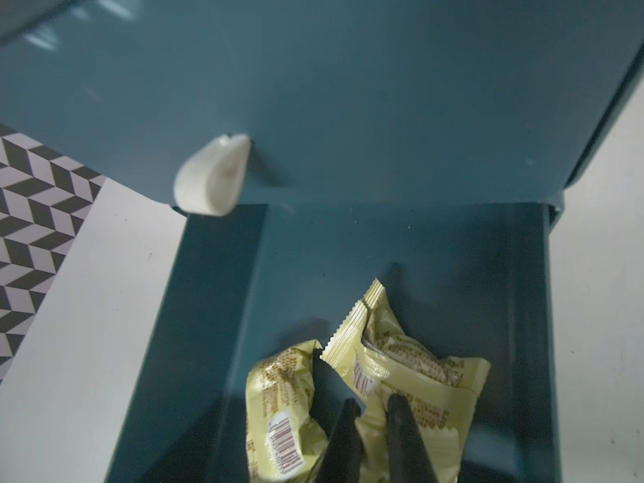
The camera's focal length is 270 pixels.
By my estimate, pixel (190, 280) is 170 mm from the camera.
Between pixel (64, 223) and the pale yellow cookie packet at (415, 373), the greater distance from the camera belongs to pixel (64, 223).
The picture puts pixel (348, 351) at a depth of 133 mm.
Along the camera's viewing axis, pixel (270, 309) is 194 mm out.
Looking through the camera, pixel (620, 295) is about 118 mm away.
